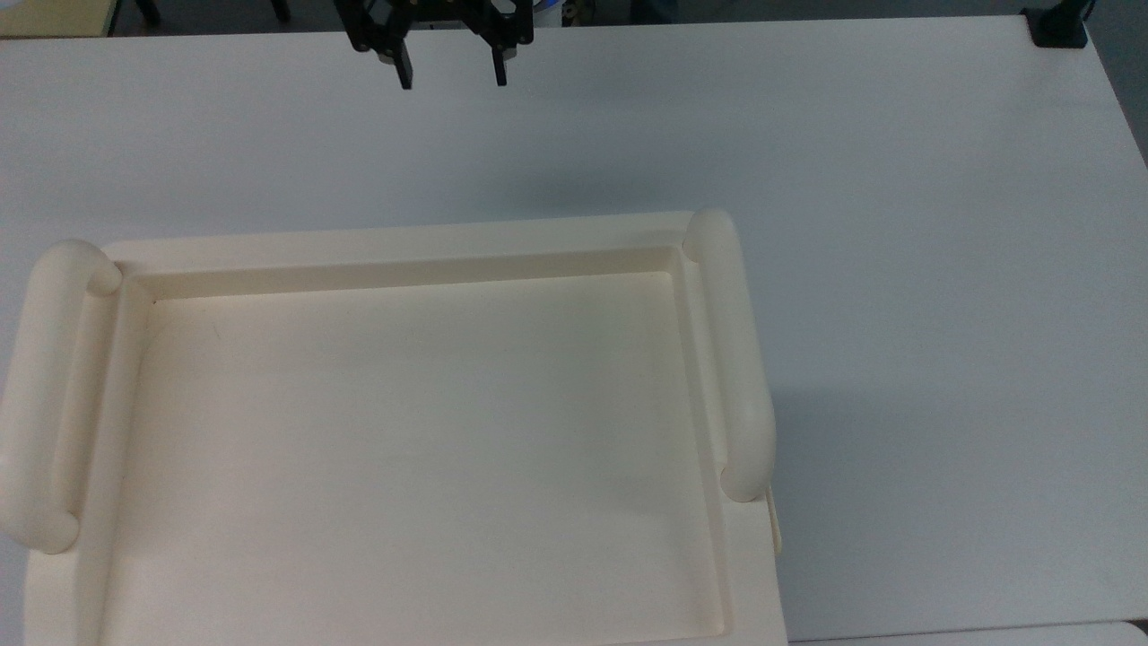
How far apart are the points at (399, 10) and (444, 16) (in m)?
0.033
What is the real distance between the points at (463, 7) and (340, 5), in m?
0.089
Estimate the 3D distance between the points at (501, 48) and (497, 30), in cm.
1.4
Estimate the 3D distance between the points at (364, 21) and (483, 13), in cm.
9.5
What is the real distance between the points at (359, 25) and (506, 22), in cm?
10.8
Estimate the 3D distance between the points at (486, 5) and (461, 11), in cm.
3.0
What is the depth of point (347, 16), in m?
0.579
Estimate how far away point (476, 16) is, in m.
0.574
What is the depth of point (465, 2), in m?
0.566
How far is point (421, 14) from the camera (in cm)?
58.0
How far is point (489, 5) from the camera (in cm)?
59.5
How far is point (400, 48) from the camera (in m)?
0.619
